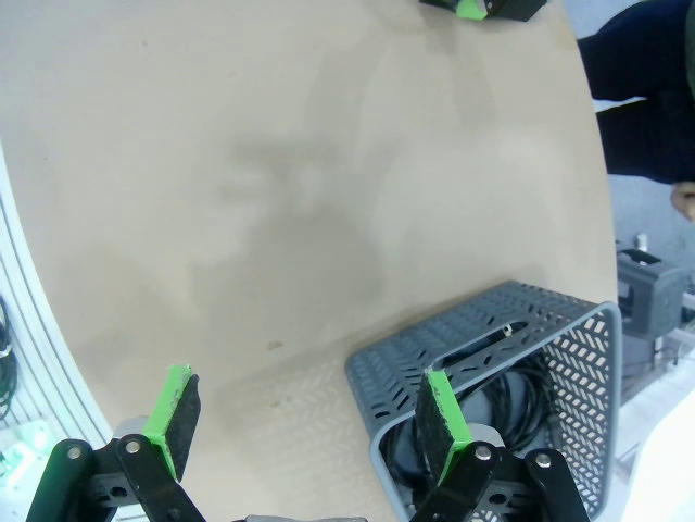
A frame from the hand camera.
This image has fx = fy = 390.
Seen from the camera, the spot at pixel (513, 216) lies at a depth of 0.36 m.
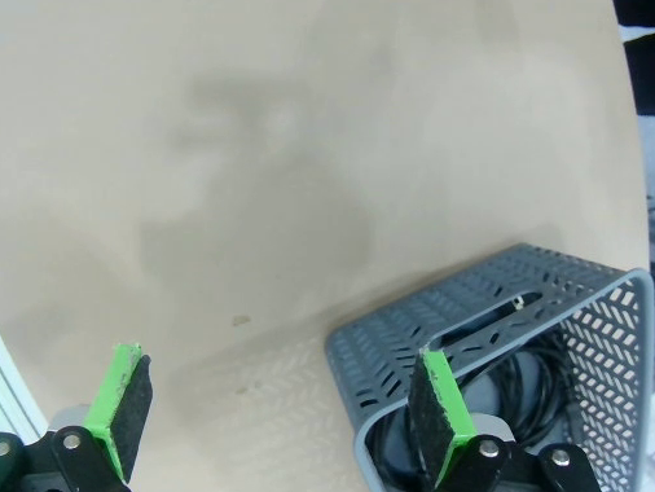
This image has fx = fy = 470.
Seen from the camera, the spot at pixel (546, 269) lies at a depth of 0.31 m.
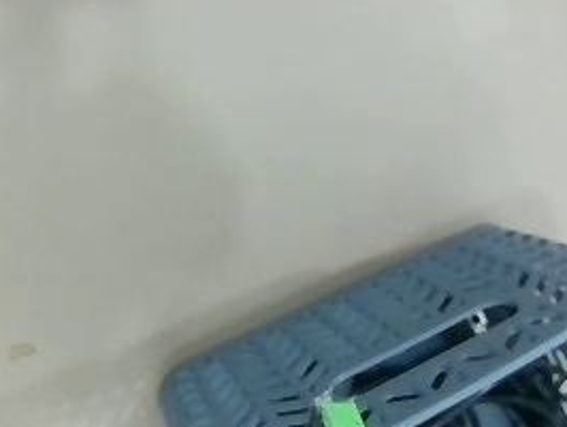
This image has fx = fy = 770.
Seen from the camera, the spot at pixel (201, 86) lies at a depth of 0.32 m.
